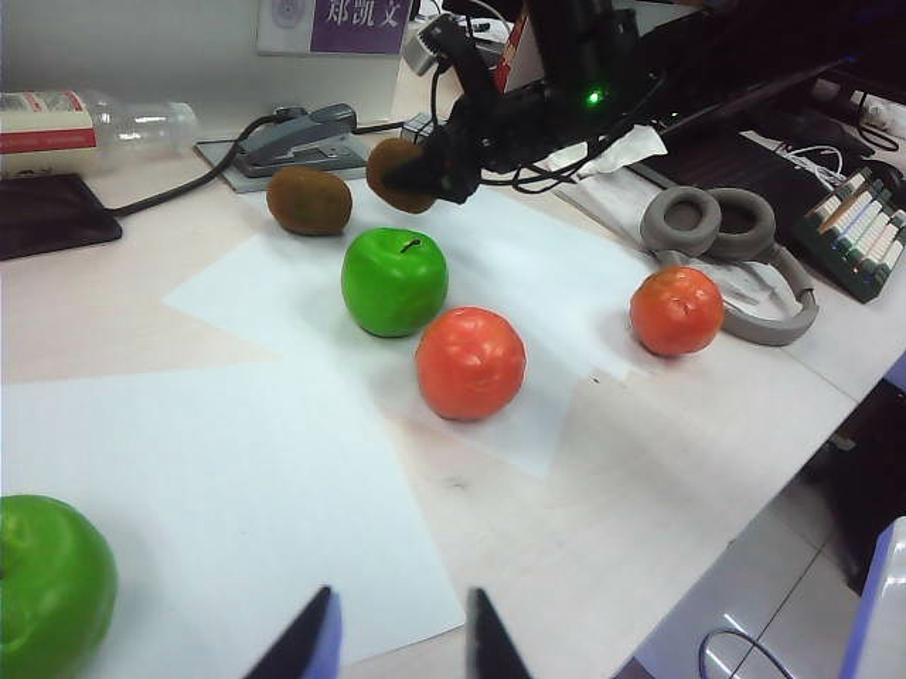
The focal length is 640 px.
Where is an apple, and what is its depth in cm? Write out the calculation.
Location: (394, 268)
Edge pixels: (394, 229), (394, 335)
Apparent size = 335 - 229 = 106 px
True size ~ 7.9 cm
Distance from the camera = focal length * true size / apparent size = 640 * 7.9 / 106 = 47.7 cm
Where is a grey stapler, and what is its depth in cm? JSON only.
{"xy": [316, 140], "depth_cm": 63.7}
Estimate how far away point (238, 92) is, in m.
0.646
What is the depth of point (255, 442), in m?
0.389
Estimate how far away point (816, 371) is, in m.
0.625
